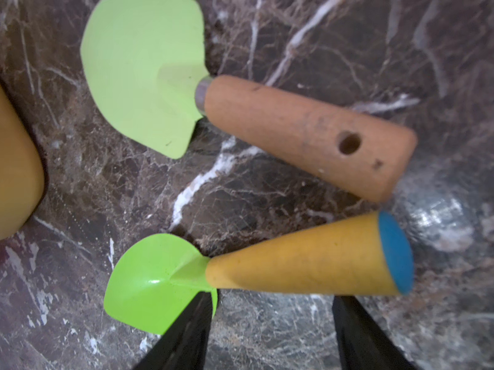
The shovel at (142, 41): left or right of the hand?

Left.

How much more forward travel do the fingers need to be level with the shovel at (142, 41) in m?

0.068 m.

